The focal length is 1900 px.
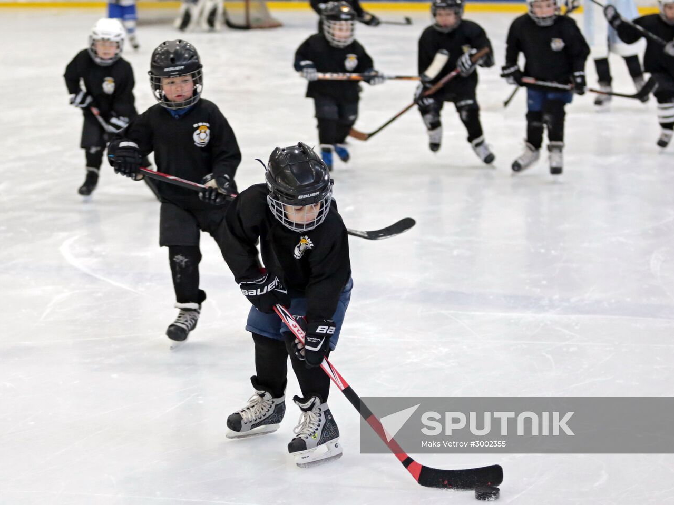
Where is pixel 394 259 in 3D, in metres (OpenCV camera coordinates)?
(0.23, 0.03, 7.59)

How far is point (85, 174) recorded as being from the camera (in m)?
10.3

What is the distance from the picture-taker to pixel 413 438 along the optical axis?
191 inches

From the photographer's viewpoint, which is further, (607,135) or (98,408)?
(607,135)

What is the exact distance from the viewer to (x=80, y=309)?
6.60 m

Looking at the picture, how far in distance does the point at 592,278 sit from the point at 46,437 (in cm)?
284

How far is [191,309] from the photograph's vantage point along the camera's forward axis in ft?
20.0

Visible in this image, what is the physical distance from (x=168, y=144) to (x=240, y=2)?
18.4 m

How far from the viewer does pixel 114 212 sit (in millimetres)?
8975

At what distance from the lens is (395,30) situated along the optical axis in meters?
20.8

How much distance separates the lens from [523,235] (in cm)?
817

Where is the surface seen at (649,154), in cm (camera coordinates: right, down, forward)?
(178, -56, 1082)

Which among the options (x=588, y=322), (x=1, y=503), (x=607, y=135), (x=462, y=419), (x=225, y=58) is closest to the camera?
(x=1, y=503)

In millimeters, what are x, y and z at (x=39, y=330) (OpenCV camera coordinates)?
(-981, 259, 6248)

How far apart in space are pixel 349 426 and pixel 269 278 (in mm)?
635

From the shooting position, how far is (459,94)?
10.2 metres

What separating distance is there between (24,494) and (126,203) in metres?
5.03

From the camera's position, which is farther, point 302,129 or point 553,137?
point 302,129

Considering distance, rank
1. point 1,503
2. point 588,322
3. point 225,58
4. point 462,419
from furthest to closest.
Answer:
1. point 225,58
2. point 588,322
3. point 462,419
4. point 1,503

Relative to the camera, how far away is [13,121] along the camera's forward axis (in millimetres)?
12590

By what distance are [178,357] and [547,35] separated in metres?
4.37

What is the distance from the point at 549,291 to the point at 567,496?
2611 mm

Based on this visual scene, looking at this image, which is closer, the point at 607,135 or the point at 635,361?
the point at 635,361
